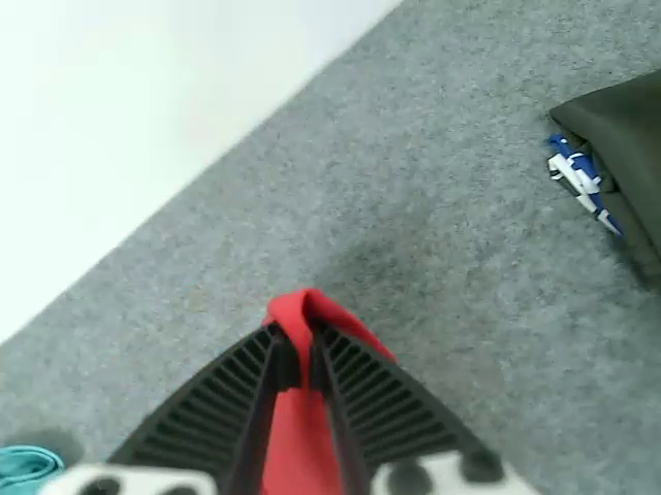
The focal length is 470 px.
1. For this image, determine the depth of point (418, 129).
375 millimeters.
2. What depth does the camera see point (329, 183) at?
376 millimeters.
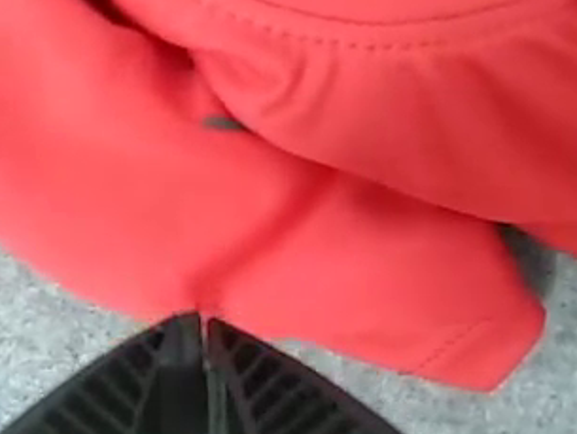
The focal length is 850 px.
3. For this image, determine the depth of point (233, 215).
162 millimeters.
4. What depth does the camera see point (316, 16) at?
148 millimeters.
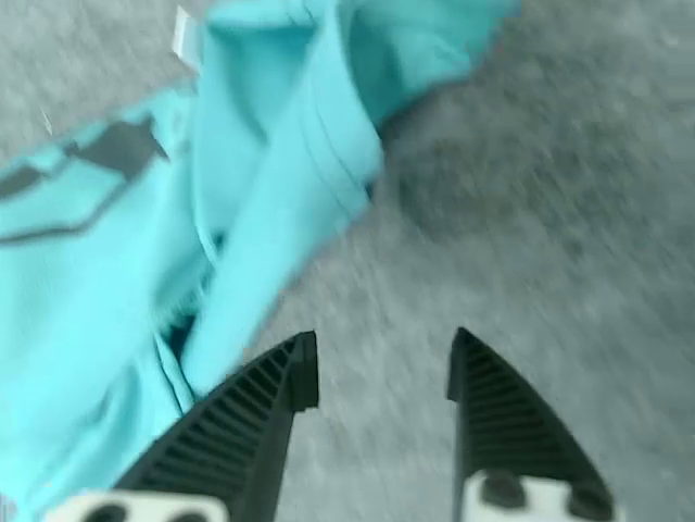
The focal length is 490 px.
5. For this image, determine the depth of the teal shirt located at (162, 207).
207 millimeters.
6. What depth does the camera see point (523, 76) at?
176 millimeters.
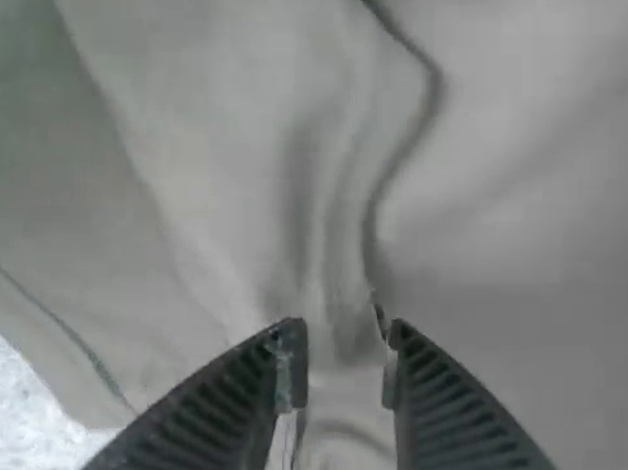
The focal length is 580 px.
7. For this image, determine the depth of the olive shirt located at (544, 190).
153 millimeters.
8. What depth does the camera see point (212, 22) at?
141 millimeters.
